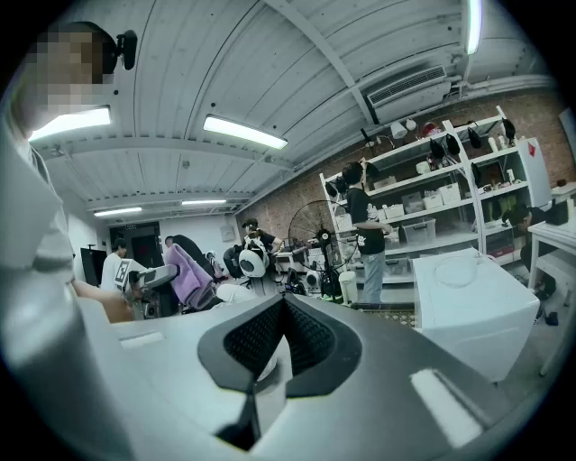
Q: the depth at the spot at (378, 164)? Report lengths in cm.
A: Roughly 156.0 cm from the viewpoint.
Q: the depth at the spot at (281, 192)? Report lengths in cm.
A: Roughly 347.4 cm from the viewpoint.
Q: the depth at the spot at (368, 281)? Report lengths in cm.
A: Roughly 109.2 cm from the viewpoint.
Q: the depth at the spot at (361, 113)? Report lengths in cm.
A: Roughly 161.4 cm from the viewpoint.
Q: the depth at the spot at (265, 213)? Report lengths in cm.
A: Roughly 403.0 cm from the viewpoint.
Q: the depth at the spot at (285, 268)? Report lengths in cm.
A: Roughly 370.4 cm from the viewpoint.
